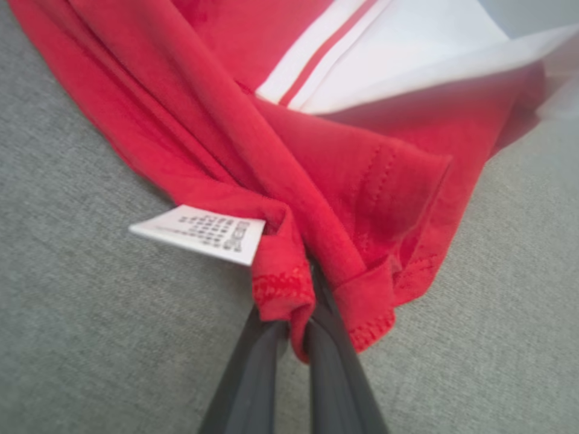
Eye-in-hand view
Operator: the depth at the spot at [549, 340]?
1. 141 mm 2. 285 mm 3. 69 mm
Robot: 1.
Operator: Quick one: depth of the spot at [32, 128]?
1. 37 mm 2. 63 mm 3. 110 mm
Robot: 3.
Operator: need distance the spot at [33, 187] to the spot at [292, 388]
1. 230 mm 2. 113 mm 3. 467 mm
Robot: 2.
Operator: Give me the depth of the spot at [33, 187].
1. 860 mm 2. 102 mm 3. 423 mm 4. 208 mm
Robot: 2.
